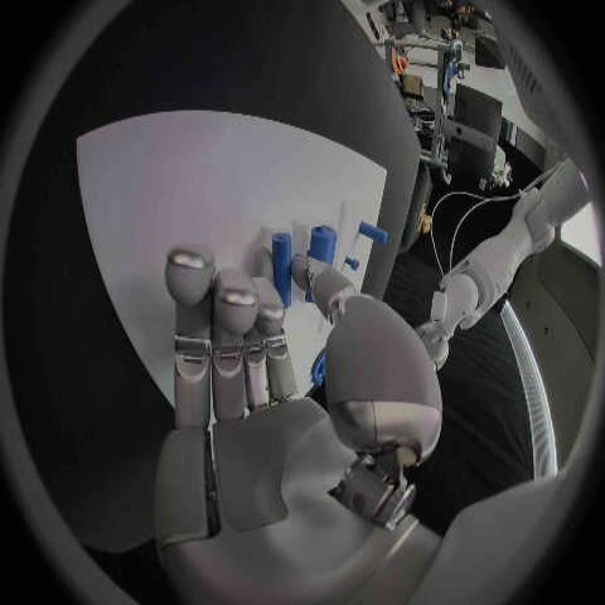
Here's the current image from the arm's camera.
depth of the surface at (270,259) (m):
0.15
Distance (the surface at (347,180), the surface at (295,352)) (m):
0.20
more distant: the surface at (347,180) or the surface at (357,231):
surface at (357,231)
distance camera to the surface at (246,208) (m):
0.11
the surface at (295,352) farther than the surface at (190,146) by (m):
0.18
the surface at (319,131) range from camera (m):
0.13
